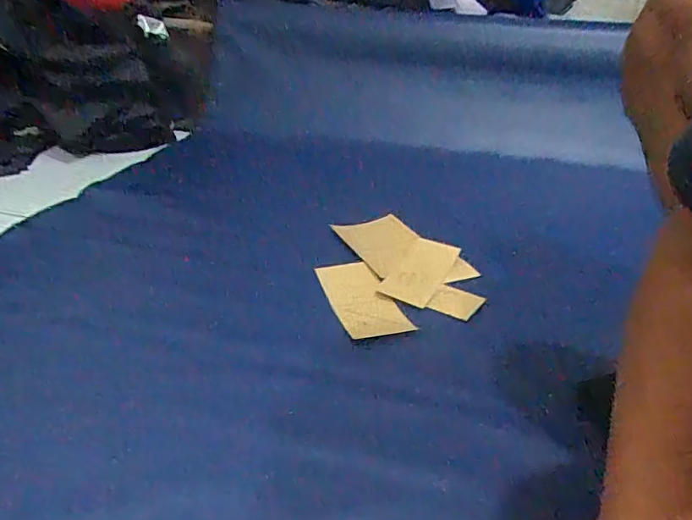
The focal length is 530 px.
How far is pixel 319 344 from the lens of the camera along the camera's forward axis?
0.610m

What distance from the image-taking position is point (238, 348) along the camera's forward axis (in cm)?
58.5

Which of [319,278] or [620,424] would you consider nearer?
[620,424]

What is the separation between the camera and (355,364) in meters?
0.598

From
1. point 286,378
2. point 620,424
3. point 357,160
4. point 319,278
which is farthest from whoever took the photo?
point 319,278

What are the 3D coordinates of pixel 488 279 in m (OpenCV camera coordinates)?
(0.206, 0.027, 0.764)

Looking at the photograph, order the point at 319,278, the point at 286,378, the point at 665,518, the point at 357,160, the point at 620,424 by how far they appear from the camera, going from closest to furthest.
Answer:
the point at 665,518
the point at 620,424
the point at 286,378
the point at 357,160
the point at 319,278

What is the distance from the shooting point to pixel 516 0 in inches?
16.52

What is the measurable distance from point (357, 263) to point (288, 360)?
0.232 meters

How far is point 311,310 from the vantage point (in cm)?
66.5

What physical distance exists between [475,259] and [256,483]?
461 millimetres

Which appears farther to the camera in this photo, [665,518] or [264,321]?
[264,321]

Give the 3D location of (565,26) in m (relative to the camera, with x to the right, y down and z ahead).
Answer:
(0.202, -0.214, 0.486)

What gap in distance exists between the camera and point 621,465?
12.56 inches

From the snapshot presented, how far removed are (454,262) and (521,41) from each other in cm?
37.3

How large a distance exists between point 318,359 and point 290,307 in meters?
0.091

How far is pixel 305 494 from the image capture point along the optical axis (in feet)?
1.547

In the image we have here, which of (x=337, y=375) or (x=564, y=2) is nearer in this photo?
(x=564, y=2)

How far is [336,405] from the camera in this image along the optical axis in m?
0.555

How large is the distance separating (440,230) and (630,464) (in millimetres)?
504

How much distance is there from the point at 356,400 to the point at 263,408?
9.9 centimetres

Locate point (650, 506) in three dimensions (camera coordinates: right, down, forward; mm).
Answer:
(172, 139, 299)

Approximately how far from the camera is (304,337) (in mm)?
613
